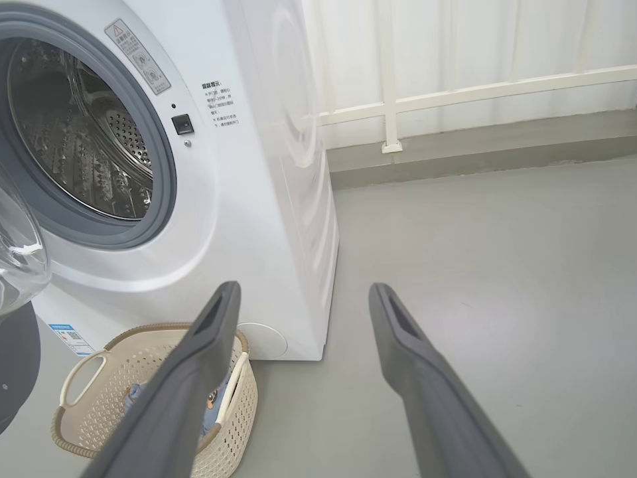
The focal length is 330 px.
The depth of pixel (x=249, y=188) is 16.1 inches.
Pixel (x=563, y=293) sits 26.3 inches from the camera.
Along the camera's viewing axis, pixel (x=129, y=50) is 14.0 inches out.
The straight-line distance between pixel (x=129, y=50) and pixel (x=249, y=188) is 7.8 inches.
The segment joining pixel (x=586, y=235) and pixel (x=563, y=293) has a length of 9.0 inches.
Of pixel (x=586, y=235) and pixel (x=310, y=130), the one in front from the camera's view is pixel (x=310, y=130).
